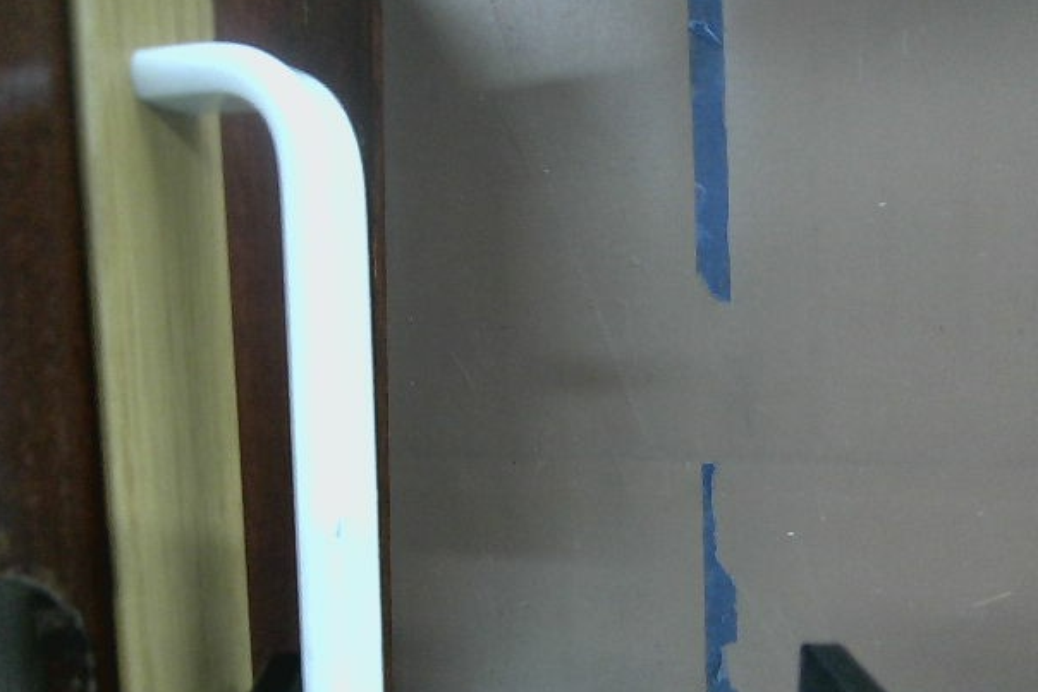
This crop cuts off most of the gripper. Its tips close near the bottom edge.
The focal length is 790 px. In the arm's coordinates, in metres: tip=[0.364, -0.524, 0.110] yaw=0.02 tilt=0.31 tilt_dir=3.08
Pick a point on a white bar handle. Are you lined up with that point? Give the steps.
White bar handle: at (200, 78)
Going straight down, the gripper lands at: (630, 531)
Error right in the image ≈ -0.047 m
Error up in the image ≈ 0.111 m
Image right, in the arm's axes = (cos(yaw), sin(yaw)) = (cos(0.02), sin(0.02)) = (1.000, 0.020)
Image up, in the arm's axes = (-sin(yaw), cos(yaw)) = (-0.020, 1.000)
Move = error right × image right + error up × image up = -0.047 × (1.000, 0.020) + 0.111 × (-0.020, 1.000) = (-0.049, 0.110) m
Goal = tip + move = (0.364, -0.524) + (-0.049, 0.110) = (0.315, -0.414) m
Distance to move = √((-0.049)² + 0.110²) = 0.120 m
Lined up (within 0.02 m)? 0.120 ≥ 0.02, so no
